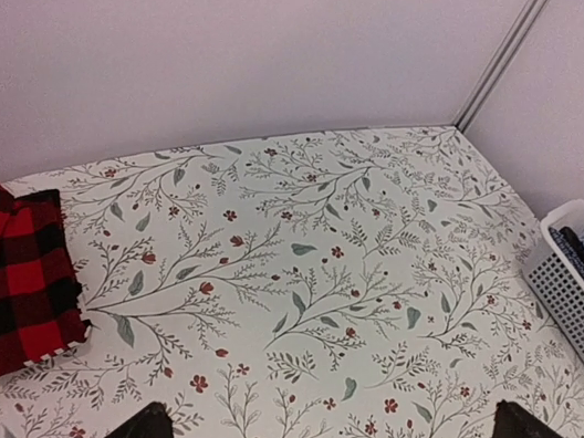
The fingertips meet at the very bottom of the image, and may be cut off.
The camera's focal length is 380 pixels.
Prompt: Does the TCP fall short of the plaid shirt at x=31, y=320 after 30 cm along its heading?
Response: No.

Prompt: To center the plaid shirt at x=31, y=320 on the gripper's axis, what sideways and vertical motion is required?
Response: 26.9 cm left and 9.1 cm down.

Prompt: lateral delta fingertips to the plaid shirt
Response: 26.9 cm left.

